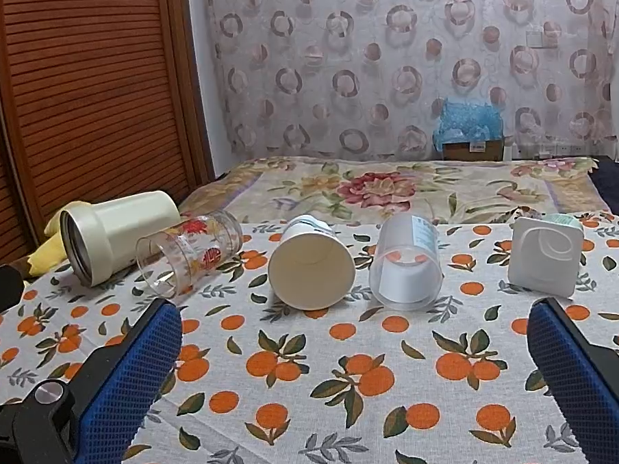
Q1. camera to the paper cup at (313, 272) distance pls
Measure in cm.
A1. I'd estimate 33.8 centimetres.

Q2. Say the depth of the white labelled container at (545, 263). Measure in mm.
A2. 323 millimetres from the camera.

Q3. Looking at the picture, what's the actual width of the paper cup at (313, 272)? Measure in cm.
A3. Best guess: 7.1 centimetres.

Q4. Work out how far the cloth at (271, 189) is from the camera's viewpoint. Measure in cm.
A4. Its depth is about 138.9 centimetres.

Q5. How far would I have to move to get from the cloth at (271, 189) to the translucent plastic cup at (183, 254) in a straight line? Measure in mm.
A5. Looks like 1029 millimetres.

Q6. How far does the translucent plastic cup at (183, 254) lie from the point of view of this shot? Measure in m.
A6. Maybe 0.367 metres.

